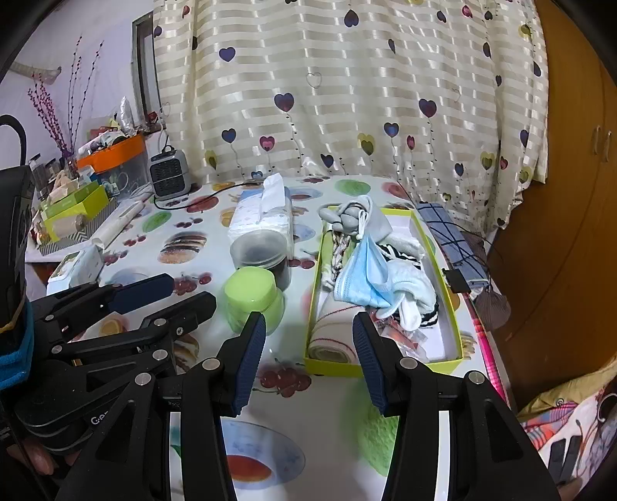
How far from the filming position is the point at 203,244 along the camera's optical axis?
1.284 feet

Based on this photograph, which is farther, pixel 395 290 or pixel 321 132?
pixel 321 132

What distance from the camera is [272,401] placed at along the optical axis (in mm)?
191

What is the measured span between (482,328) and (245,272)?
0.957 ft

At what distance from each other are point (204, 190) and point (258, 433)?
0.613 m

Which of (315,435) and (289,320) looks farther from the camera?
(289,320)

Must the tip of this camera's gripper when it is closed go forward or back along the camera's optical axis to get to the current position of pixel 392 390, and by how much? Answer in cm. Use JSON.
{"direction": "back", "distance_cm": 6.1}

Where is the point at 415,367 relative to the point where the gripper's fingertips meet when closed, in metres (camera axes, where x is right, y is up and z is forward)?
(0.038, -0.003, -0.056)

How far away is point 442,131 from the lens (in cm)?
60.9

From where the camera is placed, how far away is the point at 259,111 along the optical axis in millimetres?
617

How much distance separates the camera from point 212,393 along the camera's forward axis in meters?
0.066

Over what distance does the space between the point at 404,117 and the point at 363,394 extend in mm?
731

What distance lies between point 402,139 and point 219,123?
568 mm

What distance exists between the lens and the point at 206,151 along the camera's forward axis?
675 mm

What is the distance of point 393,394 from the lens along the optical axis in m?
0.067

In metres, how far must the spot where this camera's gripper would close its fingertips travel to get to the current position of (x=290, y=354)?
0.121

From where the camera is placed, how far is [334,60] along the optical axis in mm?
501

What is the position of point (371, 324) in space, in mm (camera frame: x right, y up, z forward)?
(31, -31, 106)

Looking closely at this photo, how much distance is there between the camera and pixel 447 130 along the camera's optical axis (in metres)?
0.601

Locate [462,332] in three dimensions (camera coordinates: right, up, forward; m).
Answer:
(0.184, -0.088, 0.227)

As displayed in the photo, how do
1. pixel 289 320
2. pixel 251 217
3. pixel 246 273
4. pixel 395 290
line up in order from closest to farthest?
pixel 395 290
pixel 246 273
pixel 289 320
pixel 251 217

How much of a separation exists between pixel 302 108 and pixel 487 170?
70.7cm

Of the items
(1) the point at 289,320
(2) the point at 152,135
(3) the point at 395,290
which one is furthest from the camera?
(2) the point at 152,135

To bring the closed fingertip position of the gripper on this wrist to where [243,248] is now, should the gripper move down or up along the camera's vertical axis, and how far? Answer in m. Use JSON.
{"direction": "up", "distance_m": 0.048}

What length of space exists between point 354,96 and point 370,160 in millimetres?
219

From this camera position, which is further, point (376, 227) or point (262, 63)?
point (262, 63)

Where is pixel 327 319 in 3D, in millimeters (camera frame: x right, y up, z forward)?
(19, -55, 210)
